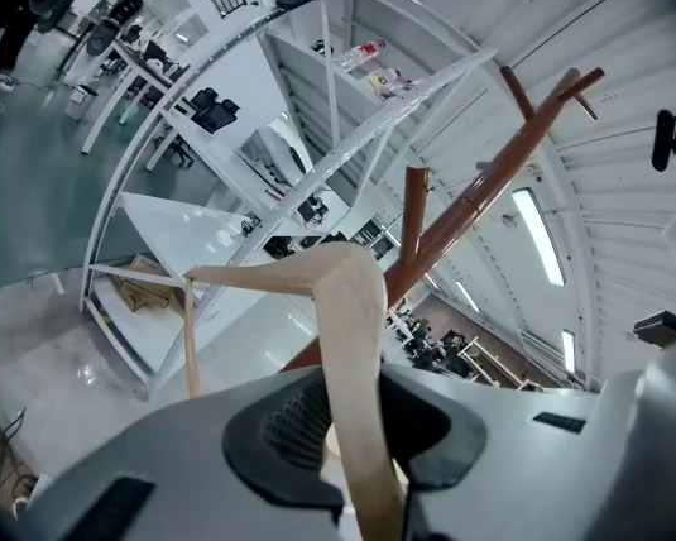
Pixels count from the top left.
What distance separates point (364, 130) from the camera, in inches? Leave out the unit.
15.1

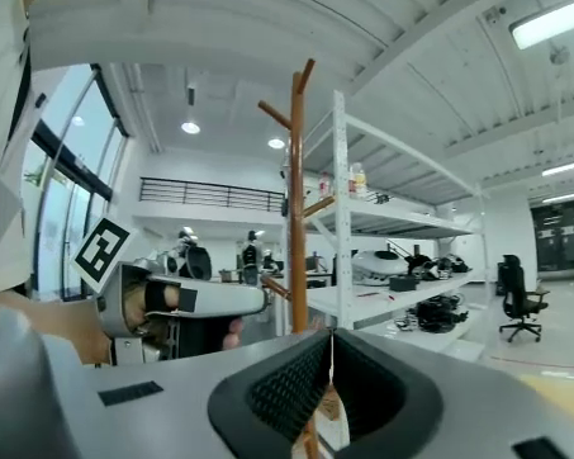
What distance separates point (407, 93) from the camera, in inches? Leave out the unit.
56.6

